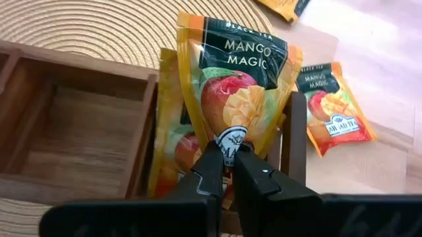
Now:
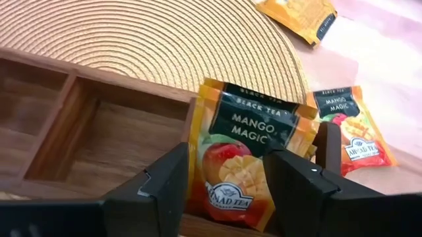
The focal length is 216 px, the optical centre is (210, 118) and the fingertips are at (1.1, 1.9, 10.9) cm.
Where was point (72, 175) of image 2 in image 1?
[29, 166]
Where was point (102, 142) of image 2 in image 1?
[62, 130]
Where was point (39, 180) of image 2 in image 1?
out of view
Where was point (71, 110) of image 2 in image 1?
[18, 93]
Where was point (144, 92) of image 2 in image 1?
[98, 71]
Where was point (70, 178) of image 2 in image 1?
[26, 170]
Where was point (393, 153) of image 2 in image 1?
[373, 128]
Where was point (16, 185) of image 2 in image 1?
out of view
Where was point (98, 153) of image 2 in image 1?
[58, 141]
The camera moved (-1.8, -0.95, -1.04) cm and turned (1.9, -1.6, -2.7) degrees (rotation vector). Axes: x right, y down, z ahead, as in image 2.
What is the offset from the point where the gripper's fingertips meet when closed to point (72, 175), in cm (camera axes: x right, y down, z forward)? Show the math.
In image 1: (29, 166)
Lens distortion: small
With the camera's turn undone = (29, 166) rotated by (-1.9, 1.6, 2.7) degrees = (36, 164)
Shift in x = 36 - 72 = -36 px
Pixels from centre = 36 - 210 = -174 px
Depth = (focal length × move right - pixels from centre × move ahead) / shift = (216 × (-1.8) - (-174) × (-1.04)) / (-36) = (-388.8 - 180.96) / (-36) = -569.76 / (-36) = 15.8 cm
Right of the camera = (x - centre x) × depth / focal length = (72 - 210) × 15.8 / 216 = -10.1 cm
Down from the camera = (y - centre y) × depth / focal length = (175 - 118) × 15.8 / 216 = 4.2 cm
Offset = (right, down, depth) - fingertips = (-10.1, 4.2, 15.8) - (1.1, 1.9, 10.9) = (-11.2, 2.3, 4.9) cm
Between the fingers? no
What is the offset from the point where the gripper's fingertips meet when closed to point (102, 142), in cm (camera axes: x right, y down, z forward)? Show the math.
In image 1: (62, 130)
Lens distortion: small
With the camera's turn undone = (62, 130) rotated by (-1.9, 1.6, 2.7) degrees = (70, 130)
Shift in x = 70 - 102 = -32 px
Pixels from centre = 70 - 210 = -140 px
Depth = (focal length × move right - pixels from centre × move ahead) / shift = (216 × (-1.8) - (-140) × (-1.04)) / (-32) = (-388.8 - 145.6) / (-32) = -534.4 / (-32) = 16.7 cm
Right of the camera = (x - centre x) × depth / focal length = (102 - 210) × 16.7 / 216 = -8.3 cm
Down from the camera = (y - centre y) × depth / focal length = (142 - 118) × 16.7 / 216 = 1.9 cm
Offset = (right, down, depth) - fingertips = (-8.3, 1.9, 16.7) - (1.1, 1.9, 10.9) = (-9.4, 0.0, 5.8) cm
Between the fingers? no
